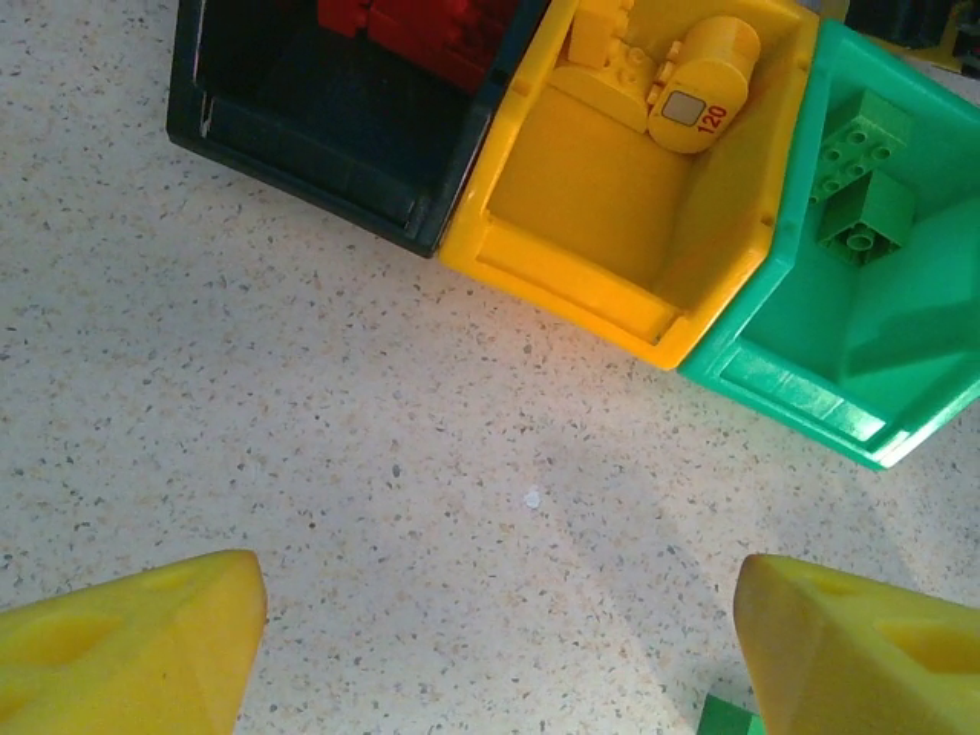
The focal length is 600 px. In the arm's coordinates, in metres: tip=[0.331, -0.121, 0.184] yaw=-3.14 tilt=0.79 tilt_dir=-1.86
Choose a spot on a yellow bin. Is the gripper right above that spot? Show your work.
Yellow bin: at (631, 238)
Where the gripper would land: (387, 552)
Gap right in the picture ≈ 0.118 m
Gap up in the picture ≈ 0.160 m
Picture right, in the arm's axes = (cos(yaw), sin(yaw)) = (cos(-3.14), sin(-3.14)) = (-1.000, -0.002)
Picture up, in the arm's axes = (-sin(yaw), cos(yaw)) = (0.002, -1.000)
Move = gap right × picture right + gap up × picture up = 0.118 × (-1.000, -0.002) + 0.160 × (0.002, -1.000) = (-0.118, -0.160) m
Goal = tip + move = (0.331, -0.121) + (-0.118, -0.160) = (0.213, -0.281) m
Length of the move = √((-0.118)² + (-0.160)²) = 0.199 m
Lined up (within 0.02 m)? 0.199 ≥ 0.02, so no
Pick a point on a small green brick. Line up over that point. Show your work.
Small green brick: at (868, 218)
Where the gripper would land: (387, 552)
Gap right in the picture ≈ 0.245 m
Gap up in the picture ≈ 0.174 m
Picture right, in the arm's axes = (cos(yaw), sin(yaw)) = (cos(-3.14), sin(-3.14)) = (-1.000, -0.002)
Picture up, in the arm's axes = (-sin(yaw), cos(yaw)) = (0.002, -1.000)
Move = gap right × picture right + gap up × picture up = 0.245 × (-1.000, -0.002) + 0.174 × (0.002, -1.000) = (-0.245, -0.174) m
Goal = tip + move = (0.331, -0.121) + (-0.245, -0.174) = (0.086, -0.295) m
Length of the move = √((-0.245)² + (-0.174)²) = 0.301 m
Lined up before moving (within 0.02 m)? 0.301 ≥ 0.02, so no
